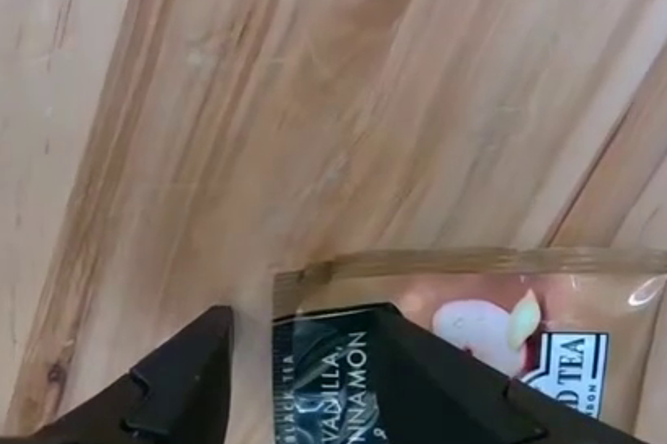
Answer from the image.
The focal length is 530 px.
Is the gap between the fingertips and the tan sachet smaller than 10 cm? yep
